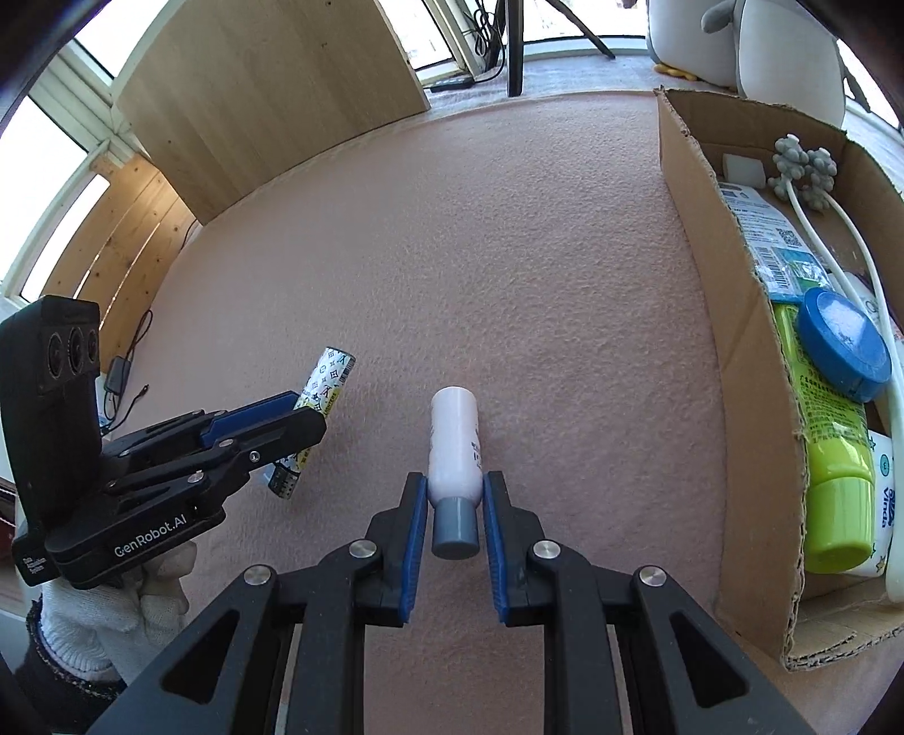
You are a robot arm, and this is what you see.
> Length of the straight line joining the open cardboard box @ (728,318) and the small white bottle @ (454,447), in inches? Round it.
roughly 5in
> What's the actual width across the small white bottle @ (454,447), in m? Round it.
It's about 0.02m across.
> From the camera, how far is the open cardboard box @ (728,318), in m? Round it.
0.10m.
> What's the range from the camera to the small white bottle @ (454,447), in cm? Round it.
13cm from the camera.
